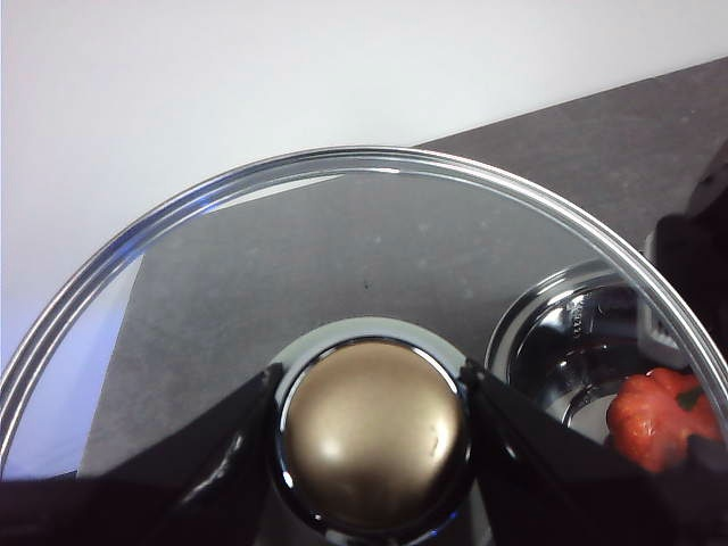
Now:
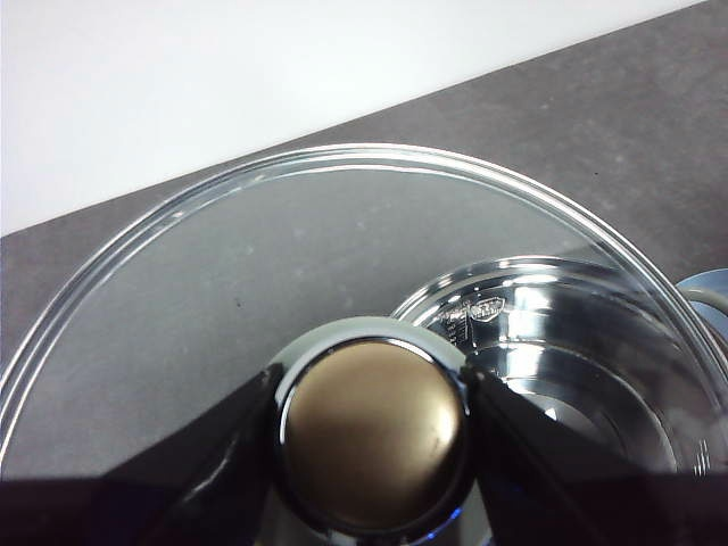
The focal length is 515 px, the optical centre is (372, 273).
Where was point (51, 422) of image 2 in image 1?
[203, 369]
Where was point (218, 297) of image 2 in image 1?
[348, 278]
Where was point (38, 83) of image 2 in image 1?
[216, 82]
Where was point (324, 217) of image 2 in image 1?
[450, 214]
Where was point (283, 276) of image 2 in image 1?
[408, 265]
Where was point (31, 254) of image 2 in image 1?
[191, 230]
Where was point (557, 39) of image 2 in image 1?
[703, 53]
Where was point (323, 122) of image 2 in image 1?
[454, 127]
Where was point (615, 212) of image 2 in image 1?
out of view
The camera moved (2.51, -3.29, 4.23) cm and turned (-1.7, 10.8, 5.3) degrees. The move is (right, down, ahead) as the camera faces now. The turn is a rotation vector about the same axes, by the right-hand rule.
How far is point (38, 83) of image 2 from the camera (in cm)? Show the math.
Match in image 1: (216, 82)
Lens distortion: small
With the camera's turn undone = (216, 82) rotated by (1.7, -10.8, -5.3) degrees = (79, 69)
Parallax in x = 79 - 38 = 41 px
Pixels from centre = 79 - 372 = -293 px
Depth = (focal length * move right - pixels from centre * move ahead) / parallax = (515 * 2.51 - (-293) * 4.23) / 41 = (1292.65 - (-1239.39)) / 41 = 2532.04 / 41 = 61.8 cm
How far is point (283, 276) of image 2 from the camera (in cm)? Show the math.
Match in image 1: (408, 265)
Lens distortion: small
With the camera's turn undone = (408, 265) rotated by (1.7, -10.8, -5.3) degrees = (309, 251)
Parallax in x = 309 - 283 = 26 px
Pixels from centre = 309 - 372 = -63 px
Depth = (focal length * move right - pixels from centre * move ahead) / parallax = (515 * 2.51 - (-63) * 4.23) / 26 = (1292.65 - (-266.49)) / 26 = 1559.14 / 26 = 60.0 cm
